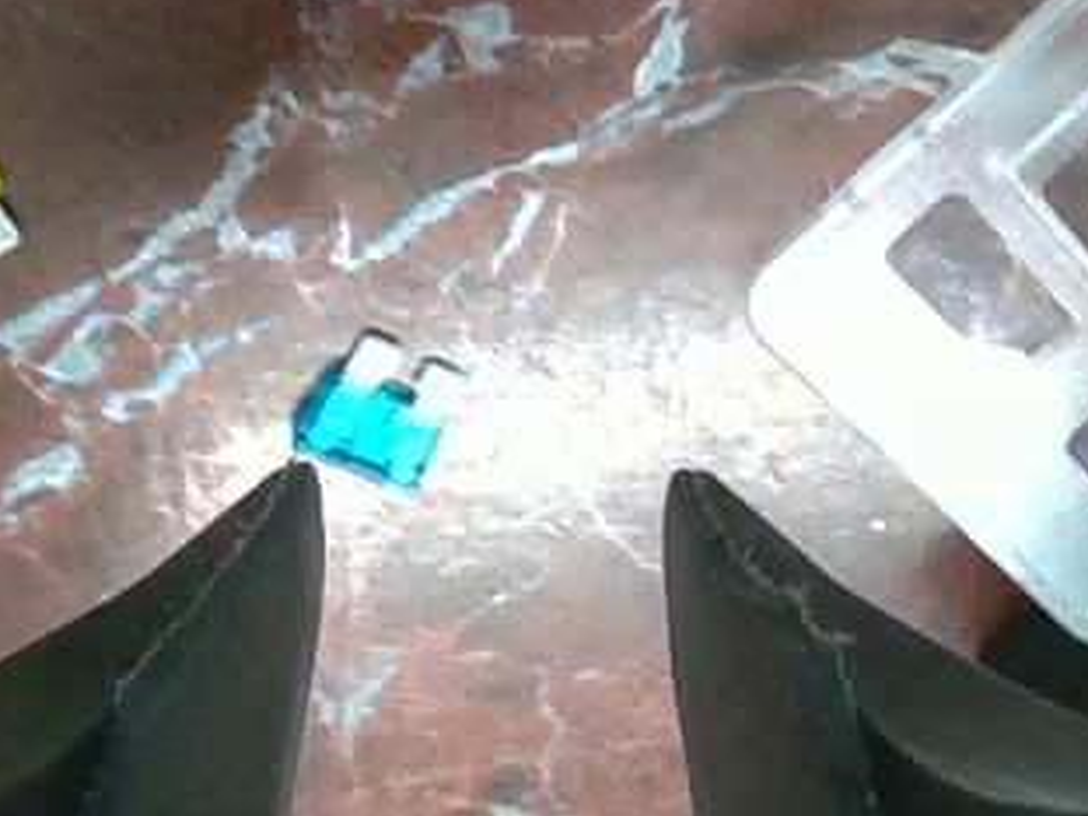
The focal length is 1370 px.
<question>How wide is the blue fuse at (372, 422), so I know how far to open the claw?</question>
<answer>1.9 centimetres</answer>
